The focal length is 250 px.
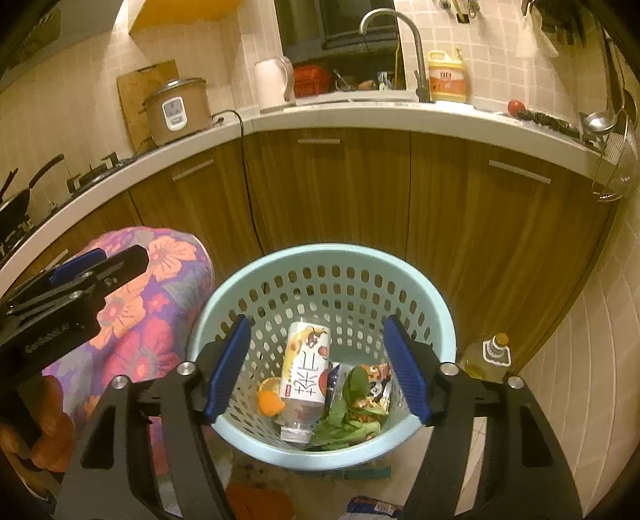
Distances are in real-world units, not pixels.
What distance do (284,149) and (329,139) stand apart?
0.599 ft

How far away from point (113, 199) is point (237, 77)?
3.307 ft

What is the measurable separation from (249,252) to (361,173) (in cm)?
51.0

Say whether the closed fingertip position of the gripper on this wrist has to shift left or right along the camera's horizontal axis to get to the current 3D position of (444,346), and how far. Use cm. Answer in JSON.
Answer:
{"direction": "right", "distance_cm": 11.0}

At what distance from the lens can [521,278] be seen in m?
0.447

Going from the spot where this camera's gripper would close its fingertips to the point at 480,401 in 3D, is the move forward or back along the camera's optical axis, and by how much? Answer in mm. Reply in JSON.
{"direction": "back", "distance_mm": 68}

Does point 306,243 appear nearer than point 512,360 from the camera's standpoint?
No

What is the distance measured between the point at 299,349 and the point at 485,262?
48.1 centimetres

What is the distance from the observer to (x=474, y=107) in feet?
2.152

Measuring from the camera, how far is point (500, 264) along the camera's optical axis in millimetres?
475

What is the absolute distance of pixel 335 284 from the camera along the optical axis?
1.164 feet

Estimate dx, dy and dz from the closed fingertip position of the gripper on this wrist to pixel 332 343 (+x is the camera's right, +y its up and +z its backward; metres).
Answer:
(0.022, -0.108, -0.284)

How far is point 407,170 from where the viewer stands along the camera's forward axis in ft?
1.683

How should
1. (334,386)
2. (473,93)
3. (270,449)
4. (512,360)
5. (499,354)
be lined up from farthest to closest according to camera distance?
(473,93)
(512,360)
(499,354)
(334,386)
(270,449)

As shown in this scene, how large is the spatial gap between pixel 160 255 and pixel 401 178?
1.684 ft

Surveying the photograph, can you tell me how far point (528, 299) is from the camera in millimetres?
455

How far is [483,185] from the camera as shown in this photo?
41.3 centimetres

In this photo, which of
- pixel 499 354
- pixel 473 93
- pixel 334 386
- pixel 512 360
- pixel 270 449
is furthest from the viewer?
pixel 473 93

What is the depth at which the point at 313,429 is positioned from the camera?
0.872 feet

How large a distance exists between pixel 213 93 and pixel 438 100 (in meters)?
1.118

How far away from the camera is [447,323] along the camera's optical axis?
0.208 metres

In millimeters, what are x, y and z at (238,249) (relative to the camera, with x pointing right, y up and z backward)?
(-290, 38, -853)

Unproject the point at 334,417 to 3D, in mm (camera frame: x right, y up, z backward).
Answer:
(20, -203, -270)

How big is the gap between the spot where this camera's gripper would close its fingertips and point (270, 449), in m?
0.108

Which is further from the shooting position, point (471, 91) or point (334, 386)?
point (471, 91)

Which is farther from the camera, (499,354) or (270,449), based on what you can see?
(499,354)

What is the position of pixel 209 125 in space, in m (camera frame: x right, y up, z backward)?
(-0.436, 0.534, -0.805)
